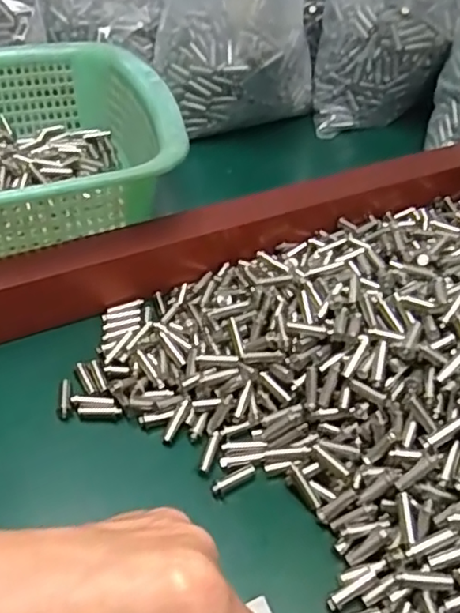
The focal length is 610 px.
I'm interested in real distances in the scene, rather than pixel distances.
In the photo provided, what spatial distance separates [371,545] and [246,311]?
12.4 cm

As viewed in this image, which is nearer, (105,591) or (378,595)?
(105,591)

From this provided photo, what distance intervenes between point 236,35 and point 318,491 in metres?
0.343

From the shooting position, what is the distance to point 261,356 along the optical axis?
30.0 cm

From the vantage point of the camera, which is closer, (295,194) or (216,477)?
(216,477)

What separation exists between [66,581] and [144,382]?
140 millimetres

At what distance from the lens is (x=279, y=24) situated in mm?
465

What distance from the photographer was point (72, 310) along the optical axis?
345 mm

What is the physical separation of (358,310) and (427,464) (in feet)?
0.255

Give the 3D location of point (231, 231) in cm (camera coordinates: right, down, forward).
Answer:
(0.1, -4.5, 36.3)

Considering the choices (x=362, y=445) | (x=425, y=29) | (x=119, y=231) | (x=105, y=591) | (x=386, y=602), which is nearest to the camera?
(x=105, y=591)

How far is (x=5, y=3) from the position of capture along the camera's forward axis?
572mm

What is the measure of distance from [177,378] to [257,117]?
27.5cm

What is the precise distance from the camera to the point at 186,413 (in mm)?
300

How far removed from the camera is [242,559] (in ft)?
0.860

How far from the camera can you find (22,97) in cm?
47.4

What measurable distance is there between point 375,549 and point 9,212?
23.7cm

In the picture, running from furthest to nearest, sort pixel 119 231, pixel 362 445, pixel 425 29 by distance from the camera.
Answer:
1. pixel 425 29
2. pixel 119 231
3. pixel 362 445

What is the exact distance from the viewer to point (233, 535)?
268 mm

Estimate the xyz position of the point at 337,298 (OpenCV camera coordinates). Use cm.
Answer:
(5.3, -0.4, 30.0)

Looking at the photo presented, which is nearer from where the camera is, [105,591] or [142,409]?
[105,591]

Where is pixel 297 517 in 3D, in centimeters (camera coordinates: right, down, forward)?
(3.0, 9.2, 27.5)

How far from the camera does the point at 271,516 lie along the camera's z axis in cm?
27.5
